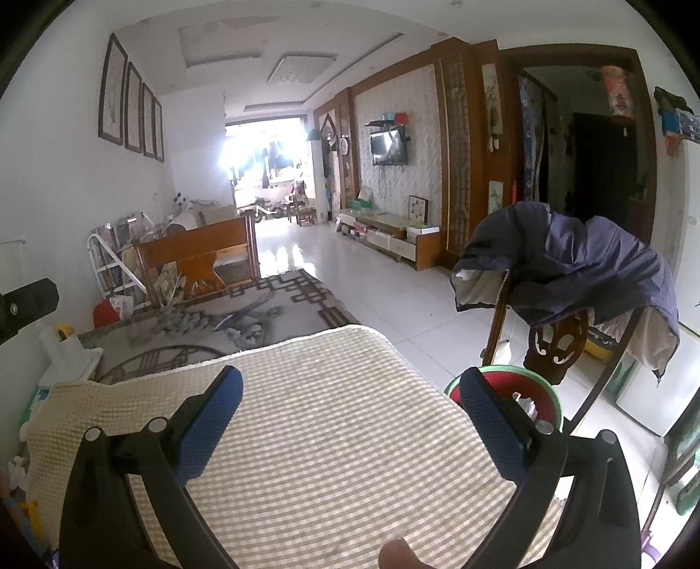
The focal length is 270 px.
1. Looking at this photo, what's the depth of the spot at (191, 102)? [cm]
Around 231 cm.
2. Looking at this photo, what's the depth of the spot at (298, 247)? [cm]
Around 380 cm.
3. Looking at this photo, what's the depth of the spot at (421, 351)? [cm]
Around 160 cm.
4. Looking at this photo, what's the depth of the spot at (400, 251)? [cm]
Around 291 cm.
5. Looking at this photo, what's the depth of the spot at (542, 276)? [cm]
Around 51 cm.
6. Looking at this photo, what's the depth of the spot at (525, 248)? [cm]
Around 53 cm.
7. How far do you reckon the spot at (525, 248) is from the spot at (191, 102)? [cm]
Around 383 cm.
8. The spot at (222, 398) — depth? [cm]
Around 9 cm.
